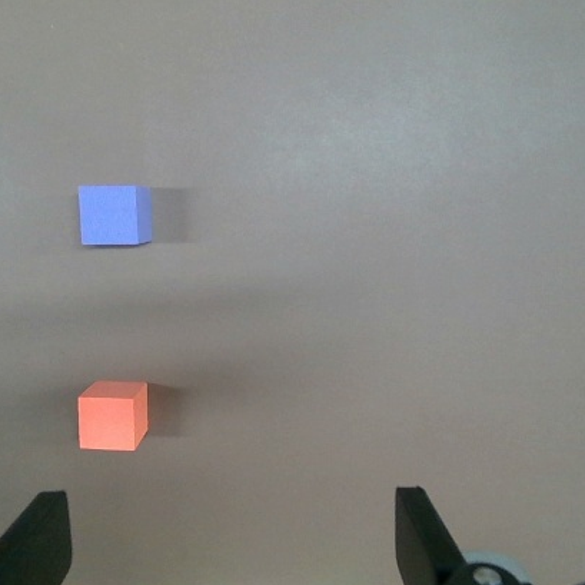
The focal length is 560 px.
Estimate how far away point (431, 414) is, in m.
0.656
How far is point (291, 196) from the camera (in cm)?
61.9
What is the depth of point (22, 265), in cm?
64.3
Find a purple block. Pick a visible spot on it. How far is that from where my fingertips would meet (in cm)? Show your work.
Where the fingertips would meet: pixel (233, 498), depth ~ 16.4 cm
Purple block: pixel (113, 215), depth ~ 56.8 cm
Forward = object depth - fingertip depth = 56.8 - 16.4 = 40.4 cm
Right of the fingertips ~ -14.9 cm
Down from the fingertips ~ -14.4 cm
Total distance = sqrt(forward**2 + right**2 + down**2) = sqrt(40.4**2 + (-14.9)**2 + (-14.4)**2) = 45.4 cm
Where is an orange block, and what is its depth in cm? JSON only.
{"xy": [112, 416], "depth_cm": 60.7}
